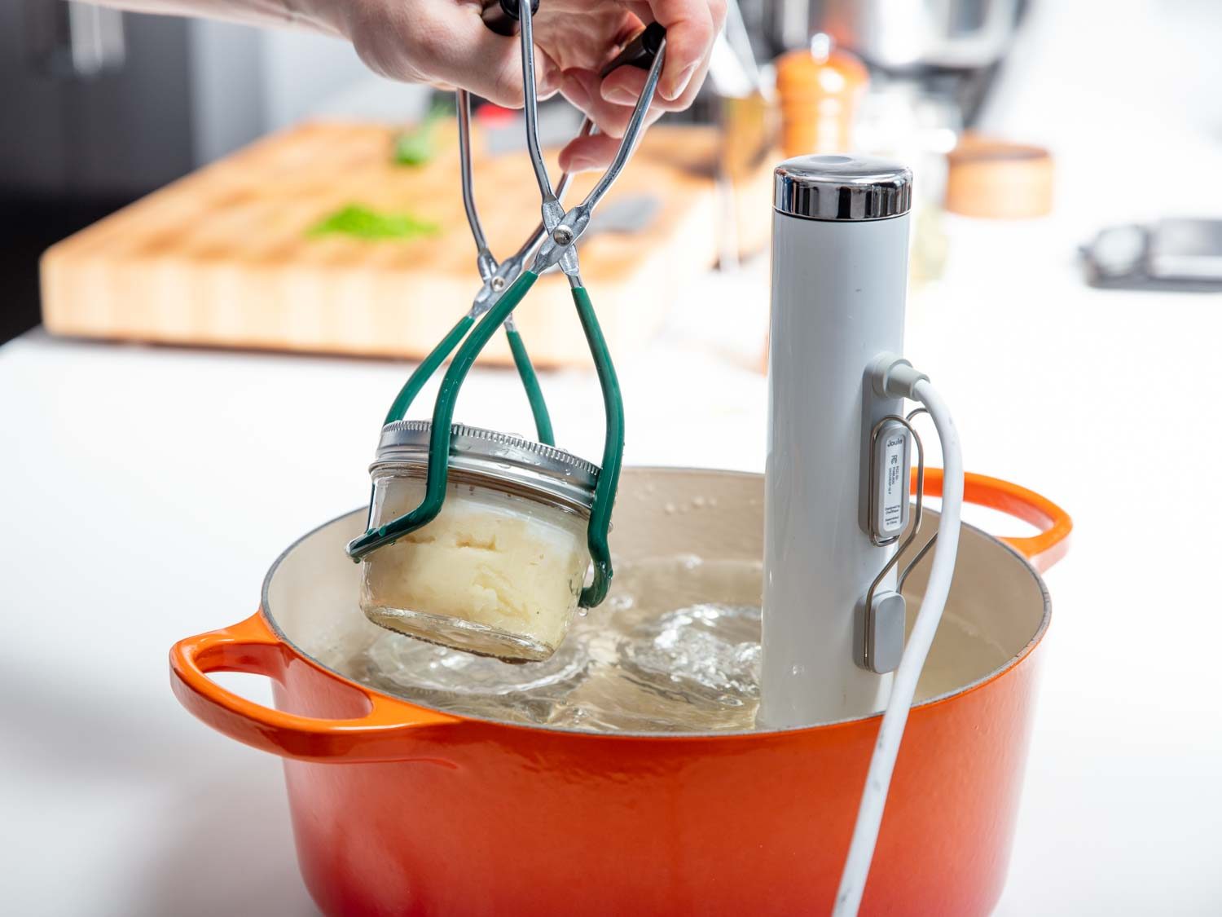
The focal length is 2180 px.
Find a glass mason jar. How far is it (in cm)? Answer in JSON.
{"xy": [481, 543], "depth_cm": 69.3}
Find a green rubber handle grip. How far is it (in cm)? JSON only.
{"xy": [608, 452], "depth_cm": 69.4}
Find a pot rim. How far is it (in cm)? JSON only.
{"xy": [632, 734], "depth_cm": 63.8}
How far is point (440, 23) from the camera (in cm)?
78.5
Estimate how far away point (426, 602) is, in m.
0.70
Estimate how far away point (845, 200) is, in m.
0.69
